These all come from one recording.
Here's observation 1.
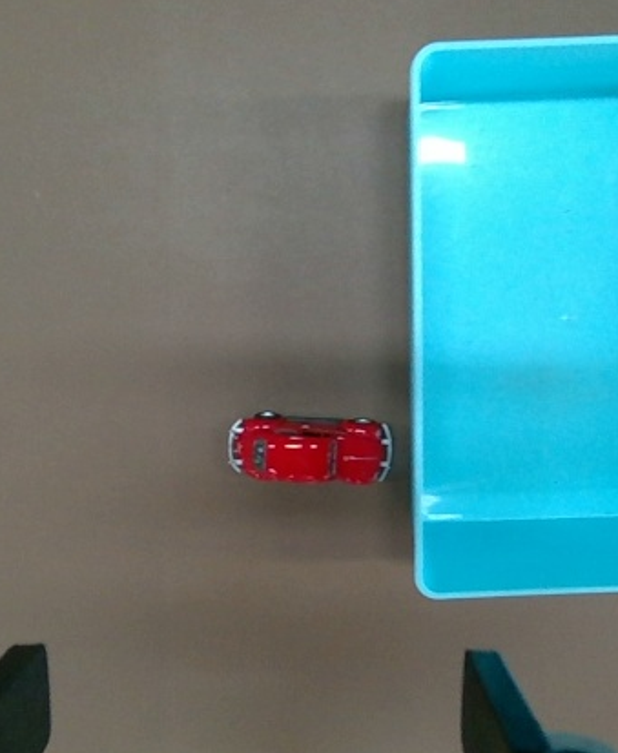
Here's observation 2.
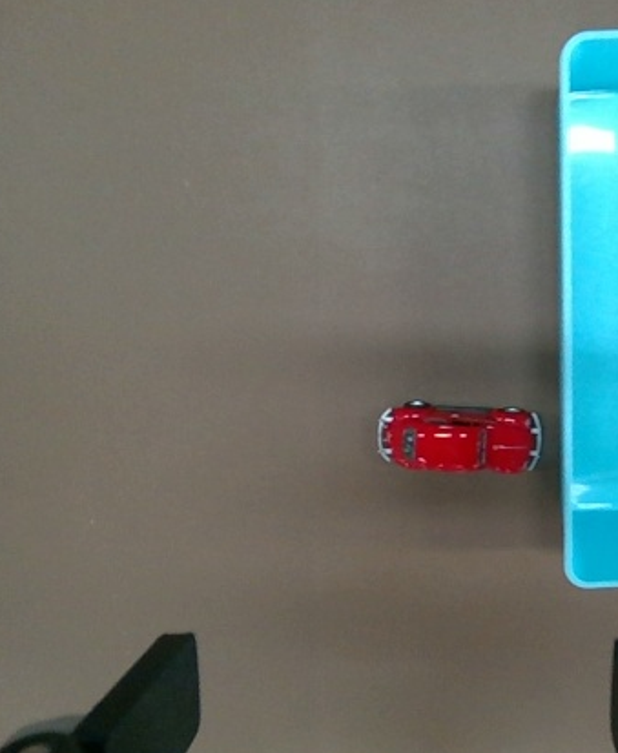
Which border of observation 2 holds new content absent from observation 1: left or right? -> left
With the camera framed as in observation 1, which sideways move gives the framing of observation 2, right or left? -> left
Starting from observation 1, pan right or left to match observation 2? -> left
